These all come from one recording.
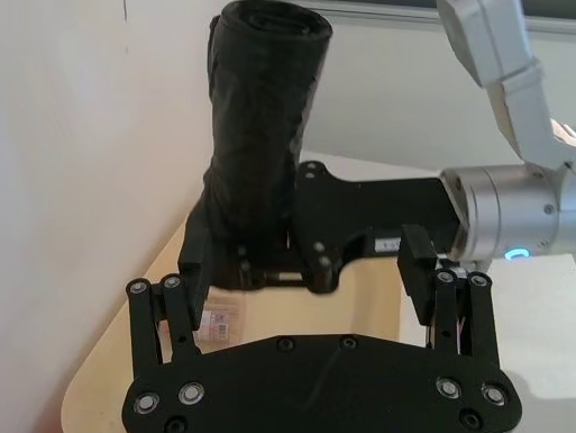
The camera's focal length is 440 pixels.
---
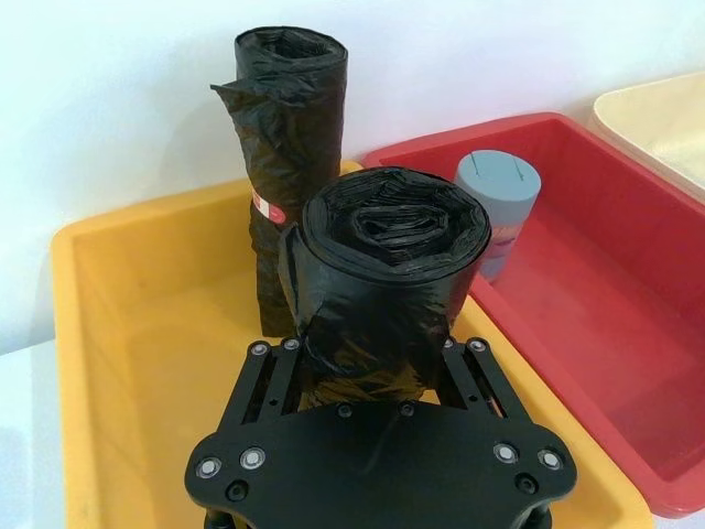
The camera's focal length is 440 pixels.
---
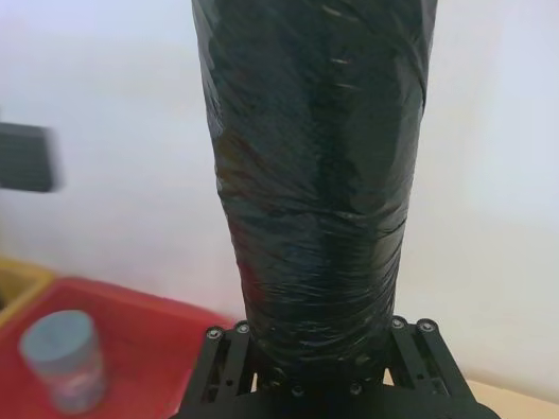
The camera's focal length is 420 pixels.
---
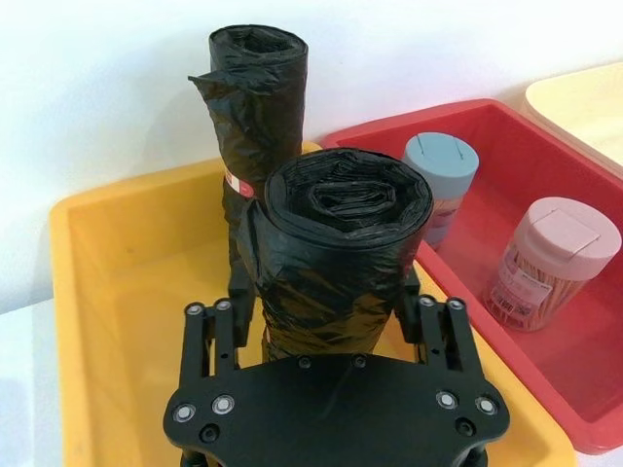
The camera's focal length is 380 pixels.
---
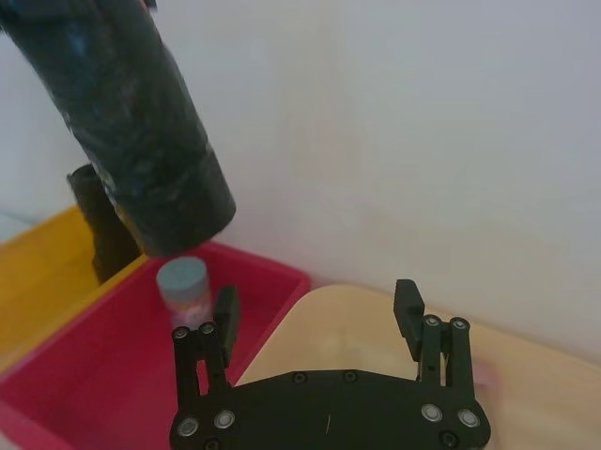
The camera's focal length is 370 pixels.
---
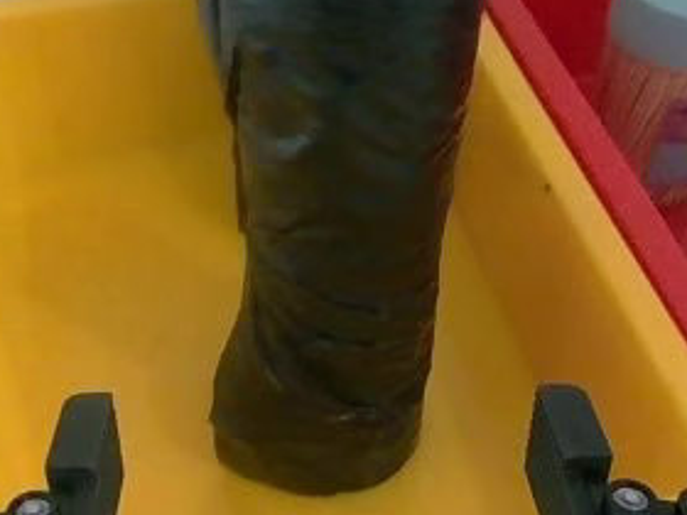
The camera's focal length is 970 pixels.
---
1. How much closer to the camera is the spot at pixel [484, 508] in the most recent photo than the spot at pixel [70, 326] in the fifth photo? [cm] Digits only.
5.8
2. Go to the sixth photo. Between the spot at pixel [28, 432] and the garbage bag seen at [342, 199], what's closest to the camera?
garbage bag seen at [342, 199]
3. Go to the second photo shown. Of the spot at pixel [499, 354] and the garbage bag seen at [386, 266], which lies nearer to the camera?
garbage bag seen at [386, 266]
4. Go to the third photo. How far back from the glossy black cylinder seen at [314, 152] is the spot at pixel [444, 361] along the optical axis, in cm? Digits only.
5.1
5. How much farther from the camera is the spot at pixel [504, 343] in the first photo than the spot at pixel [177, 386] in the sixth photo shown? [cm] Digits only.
16.8
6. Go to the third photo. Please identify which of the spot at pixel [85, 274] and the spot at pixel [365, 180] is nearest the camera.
spot at pixel [365, 180]
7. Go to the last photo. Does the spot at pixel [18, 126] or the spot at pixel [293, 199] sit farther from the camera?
spot at pixel [18, 126]
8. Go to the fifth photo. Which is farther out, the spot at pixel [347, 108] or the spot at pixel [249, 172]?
spot at pixel [249, 172]
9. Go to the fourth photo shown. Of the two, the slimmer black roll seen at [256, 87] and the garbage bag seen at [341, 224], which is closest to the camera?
garbage bag
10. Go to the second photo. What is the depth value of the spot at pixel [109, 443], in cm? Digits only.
17.5
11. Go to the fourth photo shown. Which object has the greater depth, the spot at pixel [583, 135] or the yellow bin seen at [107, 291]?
spot at pixel [583, 135]
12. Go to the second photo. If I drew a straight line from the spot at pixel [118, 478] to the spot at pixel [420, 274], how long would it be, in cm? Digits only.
15.1
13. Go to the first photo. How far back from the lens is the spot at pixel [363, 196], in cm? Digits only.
24.7
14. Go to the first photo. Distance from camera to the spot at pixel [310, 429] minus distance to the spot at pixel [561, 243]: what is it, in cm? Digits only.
-14.5
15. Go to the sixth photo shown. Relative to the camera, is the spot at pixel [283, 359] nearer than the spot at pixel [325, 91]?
no
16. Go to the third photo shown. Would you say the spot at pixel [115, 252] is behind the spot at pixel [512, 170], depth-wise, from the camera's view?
yes
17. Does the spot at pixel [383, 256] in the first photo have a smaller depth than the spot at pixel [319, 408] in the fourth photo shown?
no
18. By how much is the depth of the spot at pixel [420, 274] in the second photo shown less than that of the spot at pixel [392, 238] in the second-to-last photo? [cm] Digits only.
23.2
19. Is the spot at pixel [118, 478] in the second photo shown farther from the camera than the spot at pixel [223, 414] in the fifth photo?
yes
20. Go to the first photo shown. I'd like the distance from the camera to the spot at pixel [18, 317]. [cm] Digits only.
30.4
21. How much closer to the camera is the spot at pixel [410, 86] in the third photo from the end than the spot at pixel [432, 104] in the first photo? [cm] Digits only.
51.5
